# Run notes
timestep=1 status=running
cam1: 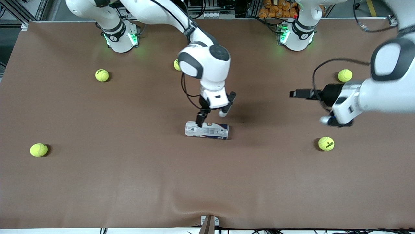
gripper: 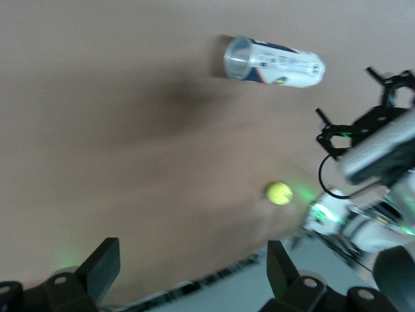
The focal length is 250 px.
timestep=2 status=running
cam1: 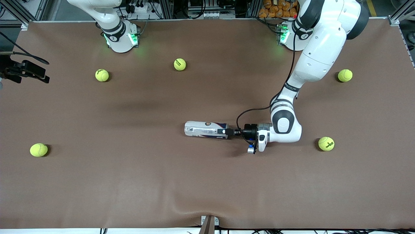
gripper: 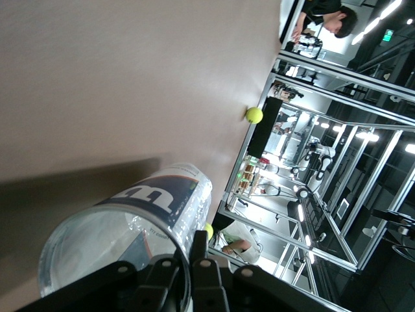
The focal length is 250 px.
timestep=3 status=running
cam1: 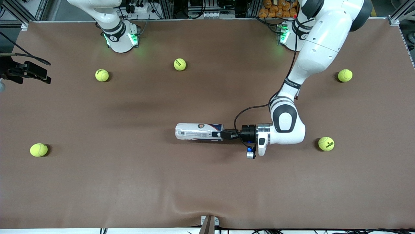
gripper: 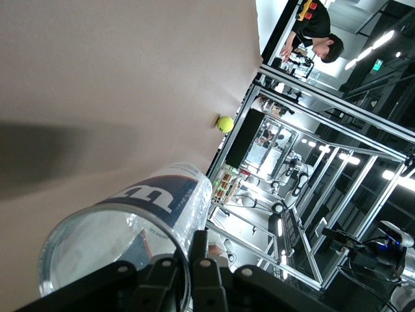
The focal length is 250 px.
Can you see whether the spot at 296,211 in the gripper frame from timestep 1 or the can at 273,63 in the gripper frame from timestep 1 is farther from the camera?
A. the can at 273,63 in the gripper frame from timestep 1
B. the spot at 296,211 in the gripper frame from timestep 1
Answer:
B
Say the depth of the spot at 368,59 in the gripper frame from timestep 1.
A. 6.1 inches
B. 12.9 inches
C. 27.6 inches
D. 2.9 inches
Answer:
C
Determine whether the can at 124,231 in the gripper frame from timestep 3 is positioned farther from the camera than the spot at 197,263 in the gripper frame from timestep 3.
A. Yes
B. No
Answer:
A
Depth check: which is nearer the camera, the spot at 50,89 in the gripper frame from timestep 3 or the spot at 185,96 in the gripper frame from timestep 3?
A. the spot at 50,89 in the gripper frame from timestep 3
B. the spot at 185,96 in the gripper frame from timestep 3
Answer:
A
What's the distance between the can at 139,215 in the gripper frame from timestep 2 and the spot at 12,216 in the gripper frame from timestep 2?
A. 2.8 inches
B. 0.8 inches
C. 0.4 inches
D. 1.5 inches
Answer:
A
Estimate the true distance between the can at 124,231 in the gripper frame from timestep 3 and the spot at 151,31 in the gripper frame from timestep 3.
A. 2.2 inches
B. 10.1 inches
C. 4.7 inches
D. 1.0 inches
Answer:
B
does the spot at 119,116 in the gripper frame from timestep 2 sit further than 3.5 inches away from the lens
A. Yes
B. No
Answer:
A
